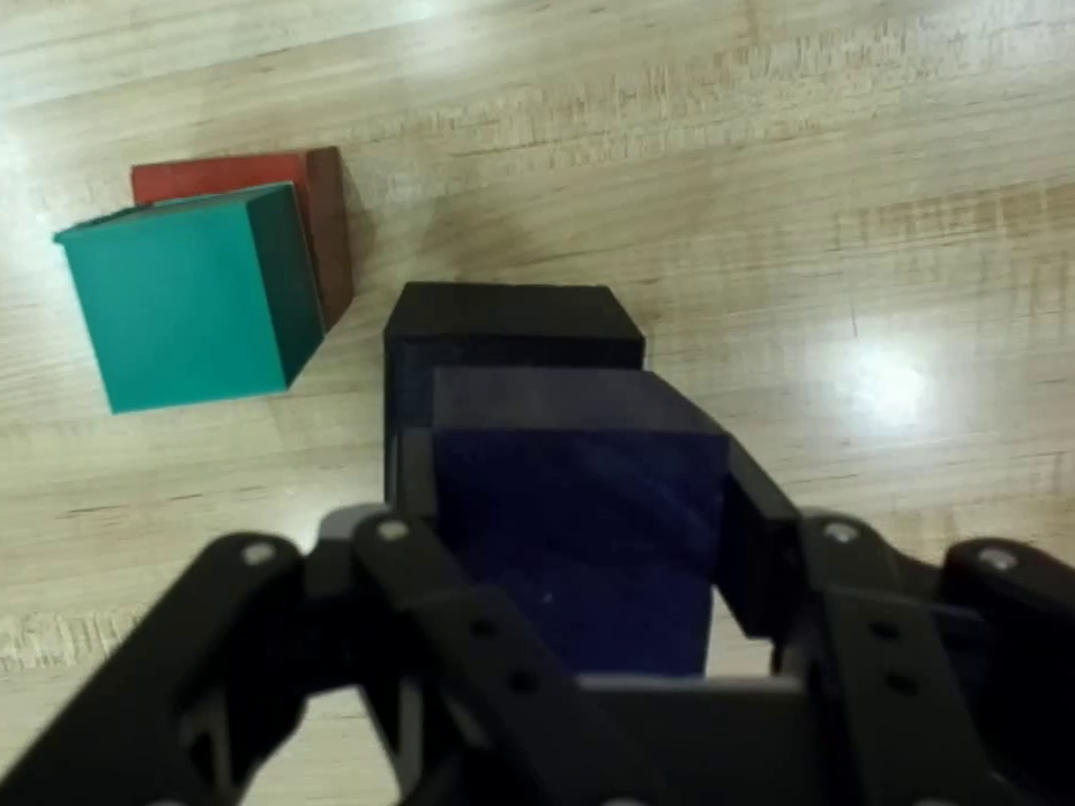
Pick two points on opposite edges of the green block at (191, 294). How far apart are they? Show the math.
Real size ≈ 4.5 cm
Edge pixels: (173, 201), (212, 398)
Apparent size = √((212 - 173)² + (398 - 201)²) = 201 px
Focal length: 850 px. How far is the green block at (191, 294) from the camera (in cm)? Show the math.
Distance = focal length · real size / apparent size = 850 · 4.5 / 201 = 19.0 cm
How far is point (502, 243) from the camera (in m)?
0.273
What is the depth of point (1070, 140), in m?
0.248
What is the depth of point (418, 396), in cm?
21.2
